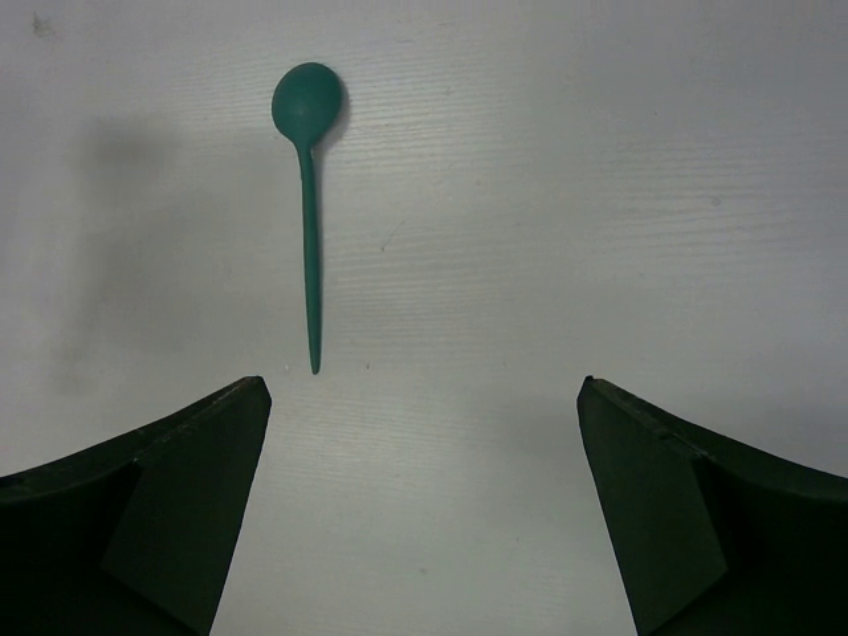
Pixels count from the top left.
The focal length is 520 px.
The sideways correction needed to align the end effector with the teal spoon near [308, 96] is 6.2 centimeters to the left.
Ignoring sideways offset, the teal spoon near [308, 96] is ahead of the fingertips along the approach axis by 19.1 centimeters.
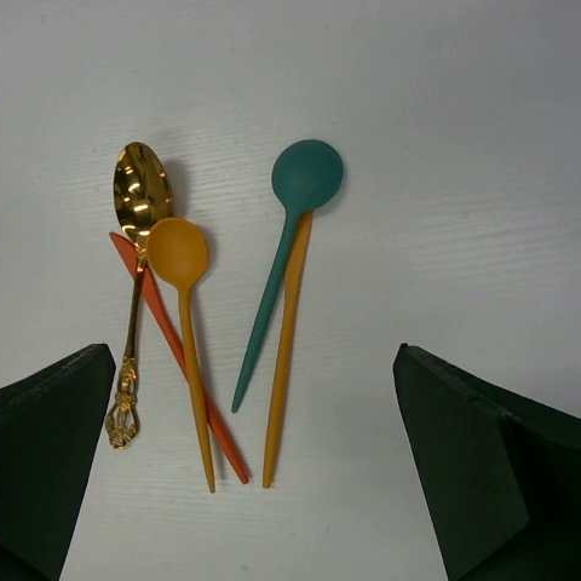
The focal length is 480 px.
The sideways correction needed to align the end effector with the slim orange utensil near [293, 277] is 2.5 centimeters to the right.
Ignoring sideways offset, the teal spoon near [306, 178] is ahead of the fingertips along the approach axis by 14.8 centimeters.
